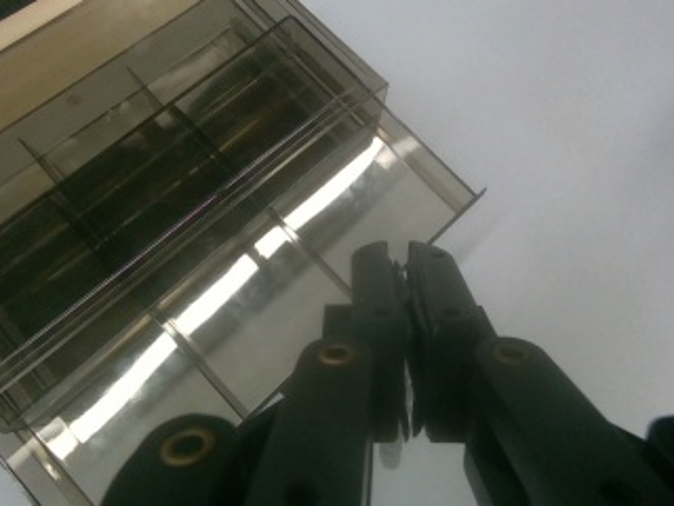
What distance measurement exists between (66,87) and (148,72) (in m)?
0.05

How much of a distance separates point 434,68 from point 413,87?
2.4 centimetres

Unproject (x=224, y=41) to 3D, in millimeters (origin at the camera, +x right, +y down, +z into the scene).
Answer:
(-75, -141, 307)

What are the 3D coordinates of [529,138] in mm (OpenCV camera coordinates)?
(142, -84, 330)

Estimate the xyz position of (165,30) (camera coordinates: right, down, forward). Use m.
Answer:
(-0.102, -0.132, 0.275)

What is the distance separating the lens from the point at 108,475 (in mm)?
264

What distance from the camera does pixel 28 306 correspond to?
25.8cm

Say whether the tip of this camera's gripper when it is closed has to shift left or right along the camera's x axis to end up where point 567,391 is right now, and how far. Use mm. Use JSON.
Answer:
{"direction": "right", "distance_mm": 18}

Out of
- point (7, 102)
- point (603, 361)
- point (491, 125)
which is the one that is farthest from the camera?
point (491, 125)

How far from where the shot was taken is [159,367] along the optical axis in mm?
280

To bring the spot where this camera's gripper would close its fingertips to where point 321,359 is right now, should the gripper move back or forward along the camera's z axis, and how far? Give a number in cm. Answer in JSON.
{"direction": "back", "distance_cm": 4.2}

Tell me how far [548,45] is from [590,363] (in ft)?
0.80

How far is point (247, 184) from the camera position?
8.02 inches

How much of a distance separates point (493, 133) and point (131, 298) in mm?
263

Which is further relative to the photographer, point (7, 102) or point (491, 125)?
point (491, 125)

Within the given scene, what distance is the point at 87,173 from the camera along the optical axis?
0.29 meters

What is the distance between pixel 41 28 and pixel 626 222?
14.64 inches

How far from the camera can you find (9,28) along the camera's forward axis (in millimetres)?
357

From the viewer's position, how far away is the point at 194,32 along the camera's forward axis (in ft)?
0.95

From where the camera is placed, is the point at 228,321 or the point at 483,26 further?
the point at 483,26

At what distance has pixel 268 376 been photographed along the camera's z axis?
0.28 metres

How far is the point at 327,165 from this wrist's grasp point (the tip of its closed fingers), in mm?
147

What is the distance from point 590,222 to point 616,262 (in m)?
0.03

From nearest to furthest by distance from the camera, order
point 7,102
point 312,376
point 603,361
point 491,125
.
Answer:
point 312,376 → point 7,102 → point 603,361 → point 491,125

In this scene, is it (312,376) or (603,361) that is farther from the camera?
(603,361)

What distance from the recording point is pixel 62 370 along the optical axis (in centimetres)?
21.0

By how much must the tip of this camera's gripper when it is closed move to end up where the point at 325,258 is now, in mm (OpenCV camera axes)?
(-21, -4, 188)
